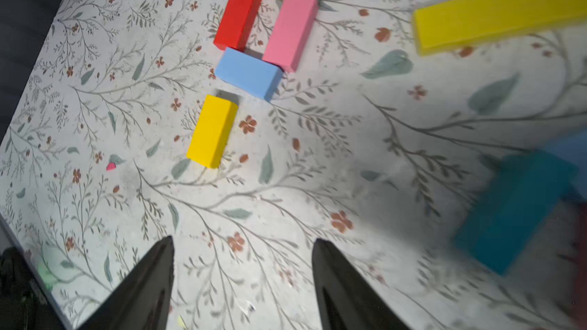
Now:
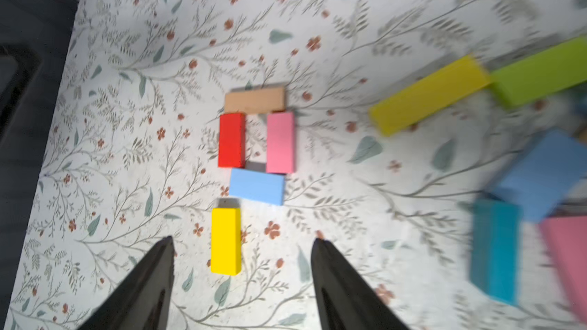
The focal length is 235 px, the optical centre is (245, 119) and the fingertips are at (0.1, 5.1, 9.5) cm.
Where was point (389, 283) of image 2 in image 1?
[353, 213]
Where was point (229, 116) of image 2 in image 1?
out of view
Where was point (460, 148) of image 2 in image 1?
[519, 92]
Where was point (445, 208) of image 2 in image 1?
[460, 157]
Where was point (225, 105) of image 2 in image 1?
out of view
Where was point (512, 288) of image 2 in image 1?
[505, 265]
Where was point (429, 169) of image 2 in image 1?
[463, 107]
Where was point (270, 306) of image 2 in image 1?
[220, 194]
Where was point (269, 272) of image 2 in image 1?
[230, 164]
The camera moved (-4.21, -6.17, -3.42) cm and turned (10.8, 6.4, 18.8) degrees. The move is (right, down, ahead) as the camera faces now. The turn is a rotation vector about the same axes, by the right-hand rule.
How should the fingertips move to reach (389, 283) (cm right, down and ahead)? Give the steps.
In image 1: (353, 213)
Lens distortion: small, but non-square pixels can throw off triangulation
Estimated depth ≈ 19.9 cm
Right of the camera ≈ 12.3 cm
Down from the camera ≈ 13.0 cm
Offset = (right, down, depth) − fingertips = (12.3, 13.0, 19.9) − (0.1, 5.1, 9.5) = (12.2, 7.9, 10.4) cm
If I closed now, would that point be between the fingertips? no
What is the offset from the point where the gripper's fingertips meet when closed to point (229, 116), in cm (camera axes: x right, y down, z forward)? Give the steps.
In image 1: out of view, so can't triangulate
Estimated depth ≈ 28.6 cm
Right of the camera = (x − centre x) × depth / focal length = (229 − 245) × 28.6 / 235 = -1.9 cm
Down from the camera = (y − centre y) × depth / focal length = (116 − 119) × 28.6 / 235 = -0.4 cm
Offset = (right, down, depth) − fingertips = (-1.9, -0.4, 28.6) − (0.1, 5.1, 9.5) = (-2.0, -5.5, 19.1) cm
If I closed now, would that point be between the fingertips? no
